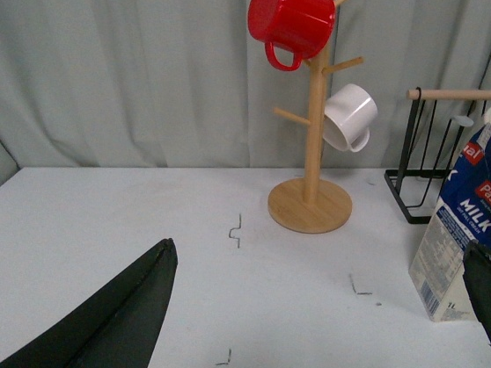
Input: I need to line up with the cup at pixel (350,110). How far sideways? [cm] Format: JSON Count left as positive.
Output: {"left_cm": -8.1}
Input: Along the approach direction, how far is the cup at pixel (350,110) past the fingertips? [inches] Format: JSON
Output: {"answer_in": 13.9}
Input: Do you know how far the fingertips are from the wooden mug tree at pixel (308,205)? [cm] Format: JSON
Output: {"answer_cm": 40.9}
